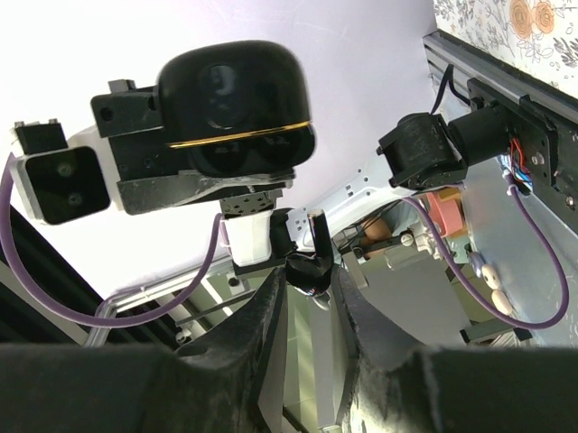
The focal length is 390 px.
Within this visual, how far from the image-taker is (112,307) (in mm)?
1013

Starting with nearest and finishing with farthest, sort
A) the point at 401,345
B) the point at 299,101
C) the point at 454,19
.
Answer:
1. the point at 401,345
2. the point at 299,101
3. the point at 454,19

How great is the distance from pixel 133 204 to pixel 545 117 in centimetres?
38.8

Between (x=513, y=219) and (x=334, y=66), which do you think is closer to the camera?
(x=513, y=219)

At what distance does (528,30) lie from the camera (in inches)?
13.86

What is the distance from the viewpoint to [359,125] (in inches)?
31.06

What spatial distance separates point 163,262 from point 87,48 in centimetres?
49.1

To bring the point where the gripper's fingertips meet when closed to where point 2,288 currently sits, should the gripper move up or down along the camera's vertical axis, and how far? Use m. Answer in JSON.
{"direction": "down", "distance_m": 0.334}

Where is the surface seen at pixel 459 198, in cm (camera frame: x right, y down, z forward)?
(39.2, -4.1, 87.6)

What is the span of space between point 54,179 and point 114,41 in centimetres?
55.2

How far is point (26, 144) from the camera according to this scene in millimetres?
233

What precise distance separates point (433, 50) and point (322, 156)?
0.948 ft

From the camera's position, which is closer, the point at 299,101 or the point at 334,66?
the point at 299,101

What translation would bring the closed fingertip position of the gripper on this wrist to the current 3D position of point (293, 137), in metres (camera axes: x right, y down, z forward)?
(-0.006, -0.051, 0.006)

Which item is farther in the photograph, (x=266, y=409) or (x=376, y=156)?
(x=376, y=156)

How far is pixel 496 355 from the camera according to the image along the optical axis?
3.1cm

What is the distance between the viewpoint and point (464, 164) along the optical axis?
454 millimetres

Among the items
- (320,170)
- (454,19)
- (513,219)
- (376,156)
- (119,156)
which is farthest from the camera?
(320,170)

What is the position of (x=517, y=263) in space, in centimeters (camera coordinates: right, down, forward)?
(39.0, 8.1, 64.1)

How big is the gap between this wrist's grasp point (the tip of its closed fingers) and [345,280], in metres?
0.031

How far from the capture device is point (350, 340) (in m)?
0.076

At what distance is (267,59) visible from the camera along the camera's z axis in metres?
0.130

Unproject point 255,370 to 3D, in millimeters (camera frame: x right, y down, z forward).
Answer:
(-5, 25, 64)

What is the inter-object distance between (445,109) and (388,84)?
0.119 meters

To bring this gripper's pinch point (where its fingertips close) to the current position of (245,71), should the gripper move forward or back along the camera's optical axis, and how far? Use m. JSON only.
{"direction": "back", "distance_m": 0.019}

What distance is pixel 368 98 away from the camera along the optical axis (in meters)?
0.758

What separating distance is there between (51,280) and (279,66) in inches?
99.15
